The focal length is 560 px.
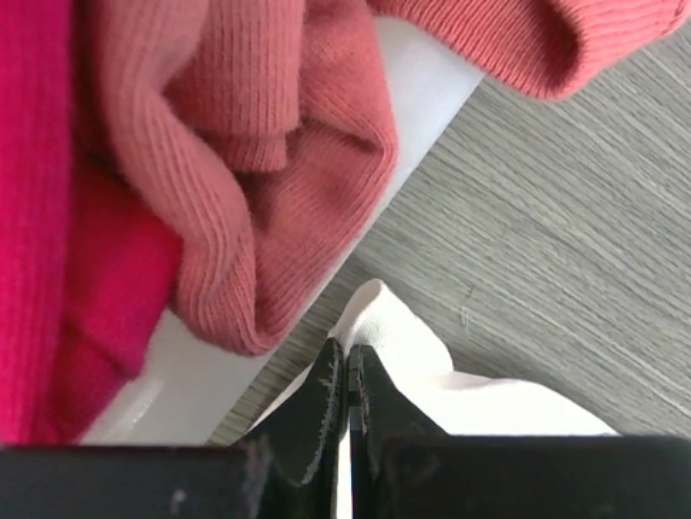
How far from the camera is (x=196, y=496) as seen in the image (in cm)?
3.2

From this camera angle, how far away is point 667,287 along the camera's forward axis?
211mm

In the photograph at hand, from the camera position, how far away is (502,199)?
0.19 m

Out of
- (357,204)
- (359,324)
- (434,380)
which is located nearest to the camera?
(357,204)

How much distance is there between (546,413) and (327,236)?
17.1cm

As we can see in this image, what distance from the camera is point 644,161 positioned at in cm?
20.2

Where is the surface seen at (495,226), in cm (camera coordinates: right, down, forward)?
(5.2, -1.1, 19.1)

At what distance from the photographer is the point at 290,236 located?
2.39 inches

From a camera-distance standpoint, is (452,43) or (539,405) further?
(539,405)

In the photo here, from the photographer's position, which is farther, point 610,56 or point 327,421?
point 327,421

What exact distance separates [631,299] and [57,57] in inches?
8.50

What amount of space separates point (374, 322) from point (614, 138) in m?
0.11

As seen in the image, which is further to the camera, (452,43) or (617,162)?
(617,162)

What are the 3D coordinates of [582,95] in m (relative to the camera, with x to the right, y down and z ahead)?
(0.082, -0.057, 0.193)

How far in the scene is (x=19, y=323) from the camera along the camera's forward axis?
4.2 centimetres

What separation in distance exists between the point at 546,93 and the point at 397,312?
4.67 inches

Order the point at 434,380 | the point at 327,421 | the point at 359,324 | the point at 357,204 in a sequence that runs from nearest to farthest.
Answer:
the point at 357,204 → the point at 327,421 → the point at 359,324 → the point at 434,380

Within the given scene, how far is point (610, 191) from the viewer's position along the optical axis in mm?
200

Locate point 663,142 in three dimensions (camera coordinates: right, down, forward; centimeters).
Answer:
(11.7, -4.3, 20.3)

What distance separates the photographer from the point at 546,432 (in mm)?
210

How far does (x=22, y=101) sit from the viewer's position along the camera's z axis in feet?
0.12

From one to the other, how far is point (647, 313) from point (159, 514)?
220mm

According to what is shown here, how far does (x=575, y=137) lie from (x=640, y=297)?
68 mm
